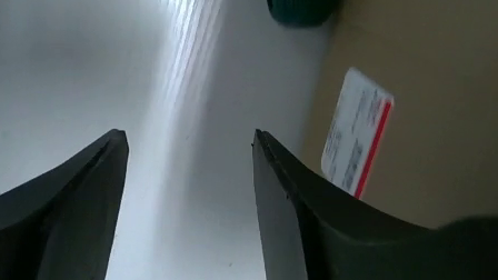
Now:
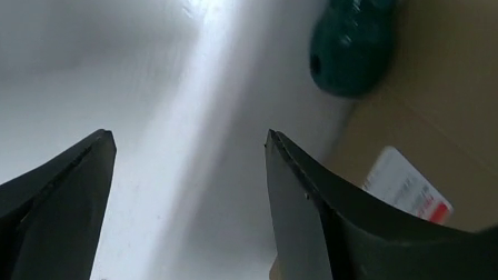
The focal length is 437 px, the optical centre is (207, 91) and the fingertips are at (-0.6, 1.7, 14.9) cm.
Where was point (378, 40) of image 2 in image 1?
out of view
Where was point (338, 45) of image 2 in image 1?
out of view
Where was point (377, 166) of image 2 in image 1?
[343, 90]
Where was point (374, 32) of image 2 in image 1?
out of view
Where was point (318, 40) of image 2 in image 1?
out of view
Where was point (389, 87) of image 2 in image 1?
[347, 18]
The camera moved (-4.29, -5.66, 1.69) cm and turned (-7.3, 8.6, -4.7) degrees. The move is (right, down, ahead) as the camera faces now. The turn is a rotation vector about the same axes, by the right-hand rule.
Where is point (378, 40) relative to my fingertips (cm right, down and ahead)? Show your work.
Same point in image 1: out of view, so can't triangulate
Estimated depth: about 17.6 cm
Right of the camera = (x - centre x) * depth / focal length = (378 - 207) * 17.6 / 437 = 6.9 cm
Down from the camera = (y - centre y) * depth / focal length = (40 - 91) * 17.6 / 437 = -2.1 cm
From the fingertips = (right, down, depth) - fingertips = (6.9, -2.1, 17.6) - (-0.6, 1.7, 14.9) = (7.5, -3.8, 2.7) cm
Is that point where the fingertips would close? no
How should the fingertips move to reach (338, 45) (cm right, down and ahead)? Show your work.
Same point in image 1: out of view, so can't triangulate
Estimated depth: about 17.8 cm
Right of the camera = (x - centre x) * depth / focal length = (338 - 207) * 17.8 / 437 = 5.3 cm
Down from the camera = (y - centre y) * depth / focal length = (45 - 91) * 17.8 / 437 = -1.9 cm
From the fingertips = (right, down, depth) - fingertips = (5.3, -1.9, 17.8) - (-0.6, 1.7, 14.9) = (5.9, -3.6, 2.9) cm
Is that point where the fingertips would close? no
